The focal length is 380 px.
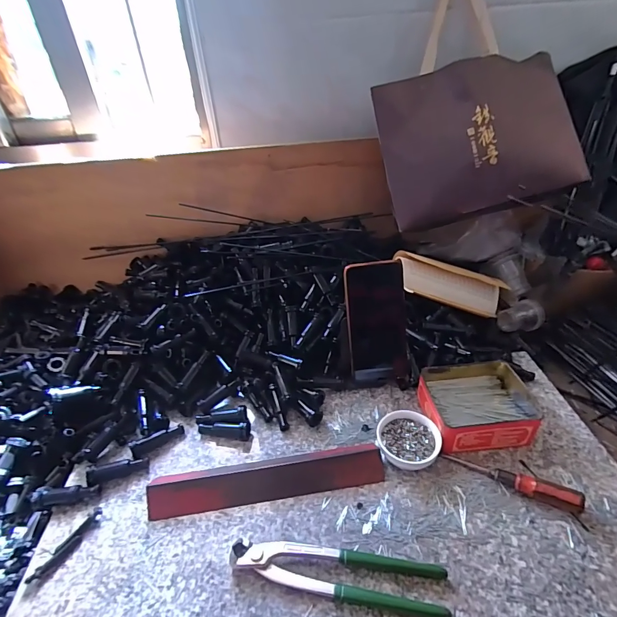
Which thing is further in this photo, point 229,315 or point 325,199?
point 325,199

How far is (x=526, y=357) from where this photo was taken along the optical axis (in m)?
0.590

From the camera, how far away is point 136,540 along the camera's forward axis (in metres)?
0.397

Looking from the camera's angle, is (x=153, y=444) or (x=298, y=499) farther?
(x=153, y=444)

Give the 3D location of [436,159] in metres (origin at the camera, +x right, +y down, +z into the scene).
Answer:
(0.193, -0.225, 0.574)

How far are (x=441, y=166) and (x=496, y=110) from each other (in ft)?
0.340

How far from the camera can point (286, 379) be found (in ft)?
1.731

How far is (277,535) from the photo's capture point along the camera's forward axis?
1.289 ft

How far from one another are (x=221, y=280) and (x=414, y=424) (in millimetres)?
358

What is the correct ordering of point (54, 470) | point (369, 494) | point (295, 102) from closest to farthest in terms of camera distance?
point (369, 494) → point (54, 470) → point (295, 102)

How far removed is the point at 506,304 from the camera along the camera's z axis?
683 mm

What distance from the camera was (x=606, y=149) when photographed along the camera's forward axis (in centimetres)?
63.6

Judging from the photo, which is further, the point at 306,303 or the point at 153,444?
the point at 306,303

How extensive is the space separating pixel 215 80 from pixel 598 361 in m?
0.755

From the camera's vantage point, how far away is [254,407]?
51.9 centimetres

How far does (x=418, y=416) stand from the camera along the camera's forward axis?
477mm

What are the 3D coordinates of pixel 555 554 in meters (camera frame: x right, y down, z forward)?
(0.239, 0.238, 0.367)

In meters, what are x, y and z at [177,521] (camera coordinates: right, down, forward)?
(-0.142, 0.230, 0.410)

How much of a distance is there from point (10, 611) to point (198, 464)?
202 mm

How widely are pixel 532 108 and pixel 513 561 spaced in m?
0.587

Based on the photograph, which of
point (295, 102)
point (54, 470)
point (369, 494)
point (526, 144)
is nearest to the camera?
point (369, 494)

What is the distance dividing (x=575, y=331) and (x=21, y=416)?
0.802 meters

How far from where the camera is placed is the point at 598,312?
0.593 meters
